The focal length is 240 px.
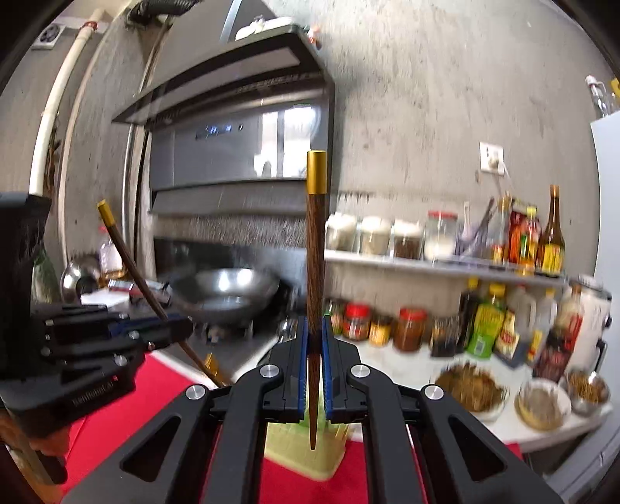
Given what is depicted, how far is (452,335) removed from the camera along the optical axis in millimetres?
613

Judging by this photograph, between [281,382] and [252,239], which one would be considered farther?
[252,239]

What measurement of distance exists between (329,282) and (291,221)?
24.1cm

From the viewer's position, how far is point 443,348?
2.023ft

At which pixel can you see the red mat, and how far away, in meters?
(155, 392), 0.403 meters

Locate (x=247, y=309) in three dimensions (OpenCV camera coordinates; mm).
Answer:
(-171, 114, 597)

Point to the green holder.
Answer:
(306, 454)

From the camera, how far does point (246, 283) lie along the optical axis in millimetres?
818

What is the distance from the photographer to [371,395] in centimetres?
6.6

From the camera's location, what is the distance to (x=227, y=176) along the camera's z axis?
78.2 cm

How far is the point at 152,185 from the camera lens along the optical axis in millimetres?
934

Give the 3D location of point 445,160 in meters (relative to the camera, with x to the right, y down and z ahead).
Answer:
(0.398, -0.314, 0.589)

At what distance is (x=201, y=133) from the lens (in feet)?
2.534

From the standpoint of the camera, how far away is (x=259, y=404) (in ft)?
0.203

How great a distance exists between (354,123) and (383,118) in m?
0.096

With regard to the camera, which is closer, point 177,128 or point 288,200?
point 288,200

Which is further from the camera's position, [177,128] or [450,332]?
[177,128]

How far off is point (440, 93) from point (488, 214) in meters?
0.426

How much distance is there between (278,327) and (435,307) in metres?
0.516
